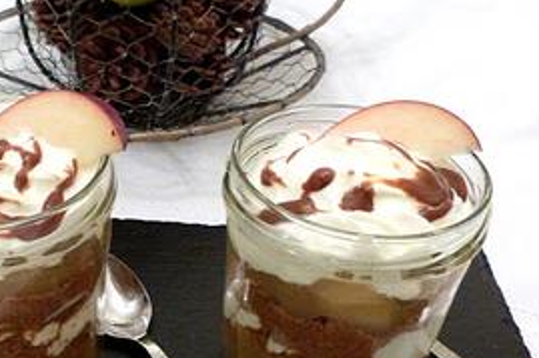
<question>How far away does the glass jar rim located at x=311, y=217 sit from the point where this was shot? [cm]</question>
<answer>46.2 cm.</answer>
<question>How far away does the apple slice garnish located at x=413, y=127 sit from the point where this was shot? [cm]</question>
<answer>49.6 cm.</answer>
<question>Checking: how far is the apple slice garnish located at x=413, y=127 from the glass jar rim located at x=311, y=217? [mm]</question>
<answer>60 mm.</answer>
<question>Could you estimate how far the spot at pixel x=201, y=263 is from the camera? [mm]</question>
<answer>577 mm.</answer>
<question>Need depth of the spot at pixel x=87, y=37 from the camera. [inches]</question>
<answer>25.4 in.</answer>
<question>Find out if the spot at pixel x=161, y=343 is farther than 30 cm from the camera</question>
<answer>Yes.</answer>
